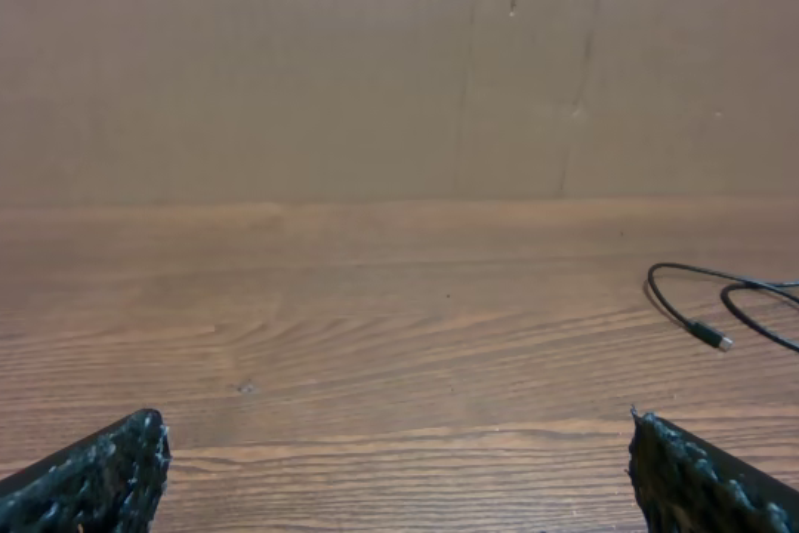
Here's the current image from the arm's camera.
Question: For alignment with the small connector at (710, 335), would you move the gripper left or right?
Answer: right

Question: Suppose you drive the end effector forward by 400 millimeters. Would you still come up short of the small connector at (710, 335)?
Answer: no

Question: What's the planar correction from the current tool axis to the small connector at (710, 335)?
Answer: right by 247 millimeters, then down by 147 millimeters

